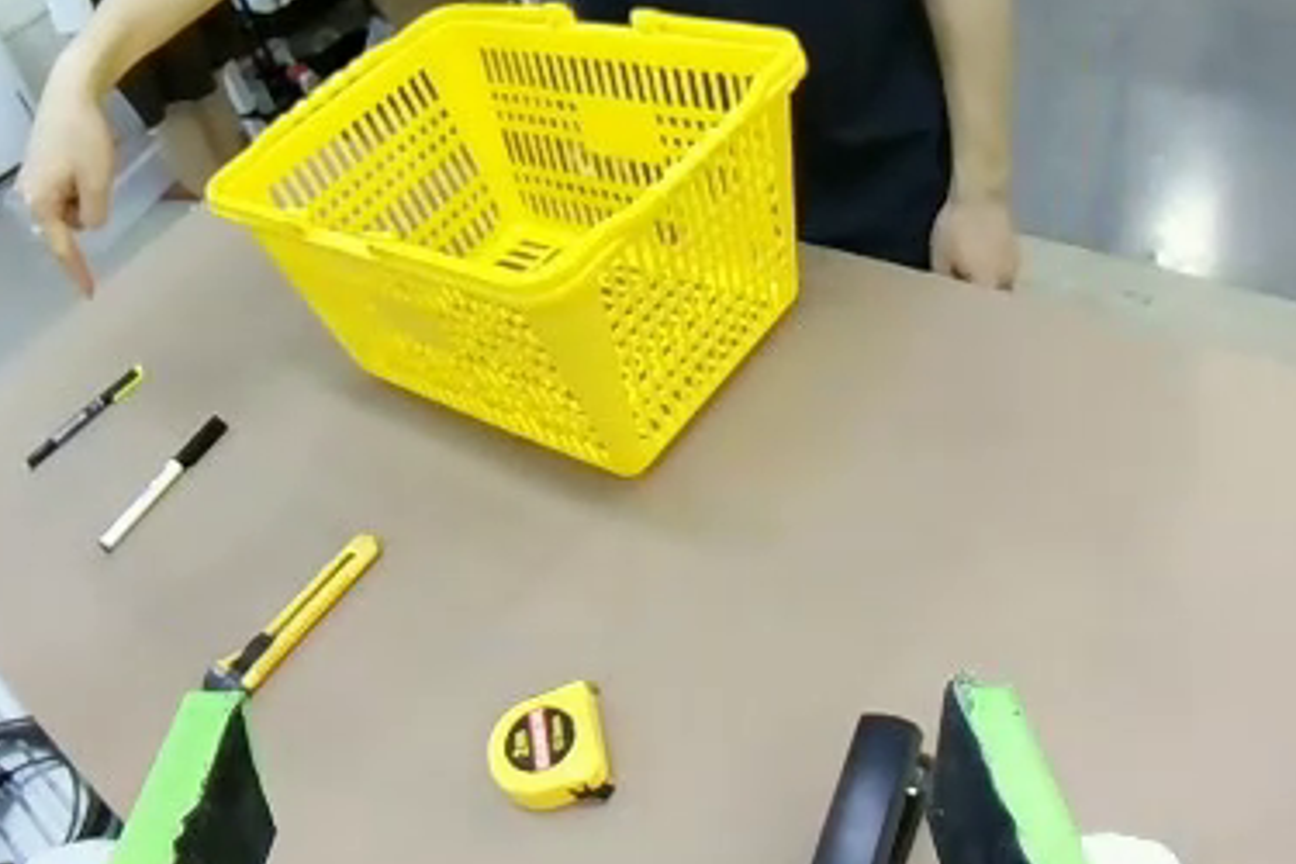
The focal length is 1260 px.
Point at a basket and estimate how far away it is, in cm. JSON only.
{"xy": [527, 212], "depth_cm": 99.7}
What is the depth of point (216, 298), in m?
1.104
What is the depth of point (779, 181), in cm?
75.3
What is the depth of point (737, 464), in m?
0.746
